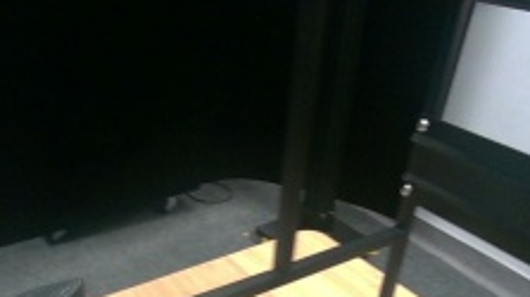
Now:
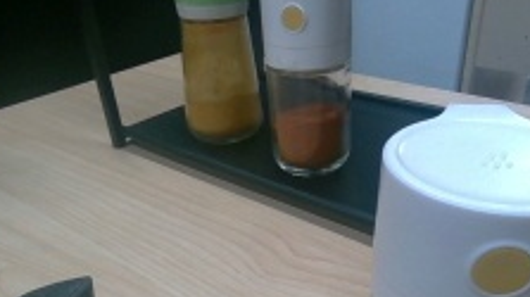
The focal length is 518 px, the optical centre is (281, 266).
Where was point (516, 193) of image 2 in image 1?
out of view
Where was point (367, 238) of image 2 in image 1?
out of view
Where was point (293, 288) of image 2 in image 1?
out of view
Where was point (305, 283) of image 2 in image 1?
out of view
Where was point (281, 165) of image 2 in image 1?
out of view
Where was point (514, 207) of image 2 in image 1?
out of view
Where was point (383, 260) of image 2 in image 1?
out of view
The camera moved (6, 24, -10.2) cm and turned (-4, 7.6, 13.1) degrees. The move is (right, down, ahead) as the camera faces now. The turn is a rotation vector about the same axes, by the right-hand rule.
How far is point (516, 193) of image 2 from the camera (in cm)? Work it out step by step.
Same point in image 1: out of view, so can't triangulate
Depth ≈ 12.0 cm
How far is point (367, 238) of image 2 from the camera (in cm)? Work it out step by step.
Same point in image 1: out of view, so can't triangulate
Depth ≈ 34.4 cm
